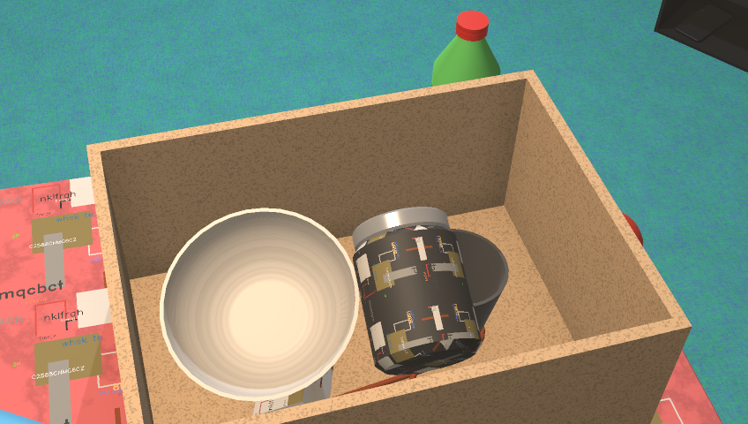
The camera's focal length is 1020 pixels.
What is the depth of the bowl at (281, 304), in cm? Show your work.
Real span ≈ 15.4 cm
Edge pixels: (160, 304), (358, 304)
Span in the image = 358 - 160 = 198 px
Depth = focal length · real span / span in the image = 1020 · 15.4 / 198 = 79.3 cm
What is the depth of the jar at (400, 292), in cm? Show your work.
Real span ≈ 7.9 cm
Edge pixels: (362, 301), (466, 278)
Span in the image = √((466 - 362)² + (301 - 278)²) = 107 px
Depth = focal length · real span / span in the image = 1020 · 7.9 / 107 = 75.3 cm
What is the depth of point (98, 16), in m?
2.43
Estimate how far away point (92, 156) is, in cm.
83.3
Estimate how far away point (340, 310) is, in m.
0.80
